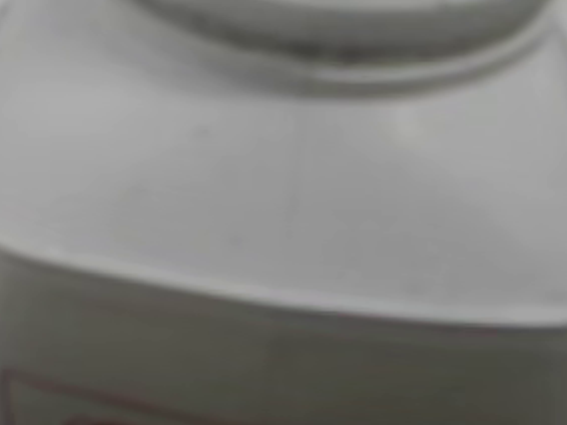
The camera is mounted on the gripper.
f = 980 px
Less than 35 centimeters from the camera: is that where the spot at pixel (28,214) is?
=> yes
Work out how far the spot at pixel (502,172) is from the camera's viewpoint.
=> around 25 centimeters
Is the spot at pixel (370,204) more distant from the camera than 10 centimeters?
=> yes
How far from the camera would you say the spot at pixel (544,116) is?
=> around 27 centimeters
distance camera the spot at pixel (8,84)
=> around 24 centimeters
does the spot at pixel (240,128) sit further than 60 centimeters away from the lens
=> no
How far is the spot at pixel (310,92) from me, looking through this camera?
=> around 26 centimeters
